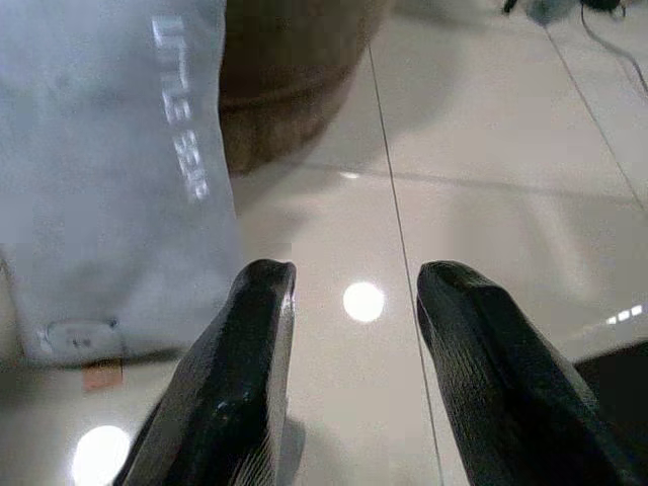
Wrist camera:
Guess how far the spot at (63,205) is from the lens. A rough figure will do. 0.33 meters
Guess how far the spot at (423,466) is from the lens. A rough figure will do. 0.51 meters
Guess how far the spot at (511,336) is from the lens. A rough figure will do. 0.07 meters
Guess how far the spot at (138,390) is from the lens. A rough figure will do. 0.49 meters
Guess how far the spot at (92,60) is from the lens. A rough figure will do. 0.28 meters
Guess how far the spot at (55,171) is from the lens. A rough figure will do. 0.31 meters
